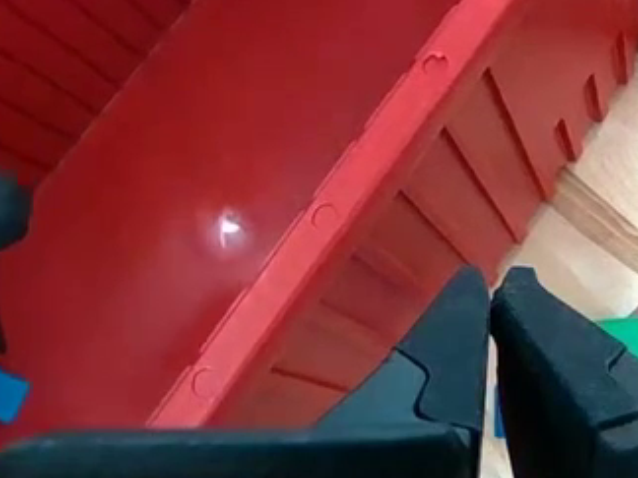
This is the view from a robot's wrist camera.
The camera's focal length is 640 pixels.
Query: What's the camera depth reading for the point at <14, 61>?
(a) 53.5 cm (b) 112.2 cm (c) 235.3 cm (d) 493.5 cm
Result: (a) 53.5 cm
Query: The point at <28, 242> is how far from the camera?
(a) 125.5 cm (b) 58.7 cm
Result: (b) 58.7 cm
Query: Say whether the point at <221, 166> is located less than 25 cm from the camera that shot this.
(a) No (b) Yes
Result: (a) No
Query: What's the distance to the point at <65, 451> from the camera position?
(a) 3.9 cm (b) 2.6 cm
Result: (a) 3.9 cm
Query: is the point at <288, 115> behind the point at <127, 132> depth-wise
(a) Yes (b) No
Result: (b) No
Query: At what distance from the camera does the point at <144, 360> appear?
(a) 28.0 cm (b) 49.1 cm
Result: (b) 49.1 cm
